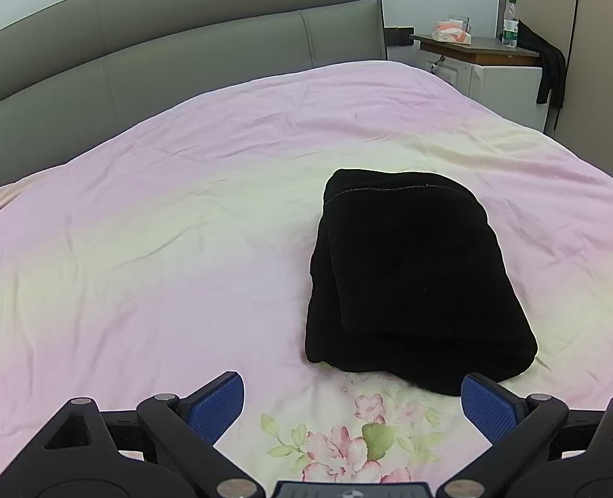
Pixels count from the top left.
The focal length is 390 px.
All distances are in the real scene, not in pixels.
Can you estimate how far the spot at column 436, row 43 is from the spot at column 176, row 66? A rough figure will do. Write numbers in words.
One hundred two centimetres.
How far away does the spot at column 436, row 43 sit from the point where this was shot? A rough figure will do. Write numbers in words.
One hundred forty centimetres.
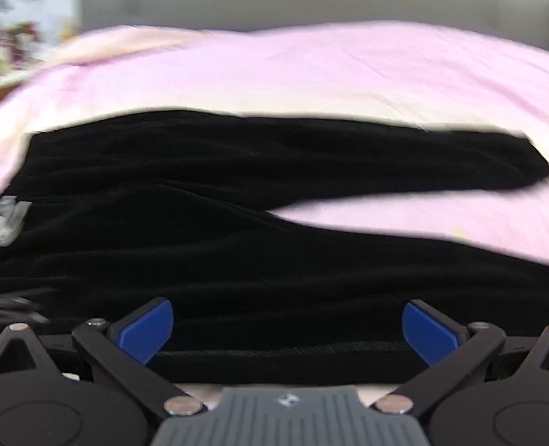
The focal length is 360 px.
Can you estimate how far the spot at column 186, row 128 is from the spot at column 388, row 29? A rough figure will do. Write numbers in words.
Sixty-seven centimetres.
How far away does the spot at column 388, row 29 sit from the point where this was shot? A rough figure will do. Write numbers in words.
Eighty-eight centimetres.
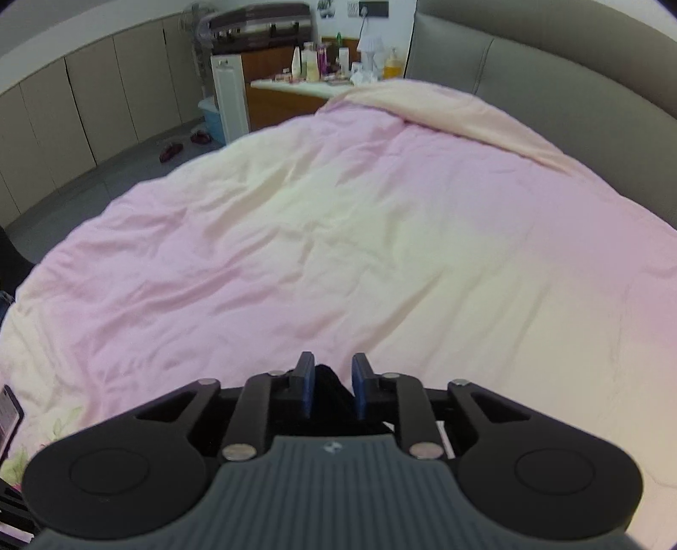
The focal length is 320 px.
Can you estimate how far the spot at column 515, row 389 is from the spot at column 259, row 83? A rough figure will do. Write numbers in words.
One hundred sixty centimetres.
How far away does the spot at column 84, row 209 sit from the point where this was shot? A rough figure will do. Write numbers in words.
One hundred seventy-eight centimetres.
